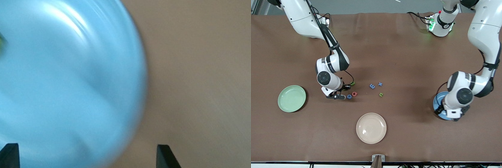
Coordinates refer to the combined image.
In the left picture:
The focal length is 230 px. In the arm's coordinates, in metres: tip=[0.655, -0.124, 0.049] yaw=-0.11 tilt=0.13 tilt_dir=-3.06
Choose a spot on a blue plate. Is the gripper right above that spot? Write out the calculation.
Blue plate: pixel (88, 102)
Where the gripper would land: (96, 135)
Error right in the image ≈ -0.007 m
Error up in the image ≈ 0.027 m
Image right, in the arm's axes = (cos(yaw), sin(yaw)) = (cos(-0.11), sin(-0.11)) = (0.994, -0.110)
Image up, in the arm's axes = (-sin(yaw), cos(yaw)) = (0.110, 0.994)
Move = error right · image right + error up · image up = -0.007 · (0.994, -0.110) + 0.027 · (0.110, 0.994) = (-0.004, 0.028) m
Target = tip + move = (0.655, -0.124) + (-0.004, 0.028) = (0.651, -0.096) m
Length of the move = √((-0.004)² + 0.028²) = 0.028 m
Lined up (within 0.02 m)? 0.028 ≥ 0.02, so no
